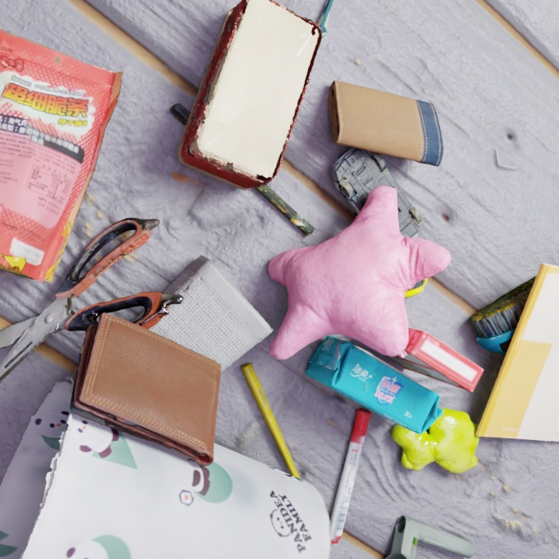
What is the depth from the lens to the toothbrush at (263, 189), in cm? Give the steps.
Opposite edges: (173, 105), (311, 234)
True span across the line of sight ≈ 18.8 cm
Apparent span = √((311 - 173)² + (234 - 105)²) = 189 px
Focal length ≈ 790 px
Depth = focal length × true span / apparent span = 790 × 18.8 / 189 = 78.6 cm
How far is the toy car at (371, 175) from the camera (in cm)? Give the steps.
Opposite edges: (350, 148), (409, 237)
True span across the line of sight ≈ 11.2 cm
Apparent span = √((409 - 350)² + (237 - 148)²) = 107 px
Depth = focal length × true span / apparent span = 790 × 11.2 / 107 = 82.7 cm
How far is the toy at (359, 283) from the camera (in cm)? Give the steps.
Opposite edges: (267, 263), (450, 263)
True span across the line of sight ≈ 17.4 cm
Apparent span = 450 - 267 = 183 px
Depth = focal length × true span / apparent span = 790 × 17.4 / 183 = 75.1 cm
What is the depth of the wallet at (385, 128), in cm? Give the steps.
Opposite edges: (329, 111), (442, 137)
True span across the line of sight ≈ 11.9 cm
Apparent span = √((442 - 329)² + (137 - 111)²) = 116 px
Depth = focal length × true span / apparent span = 790 × 11.9 / 116 = 81.0 cm
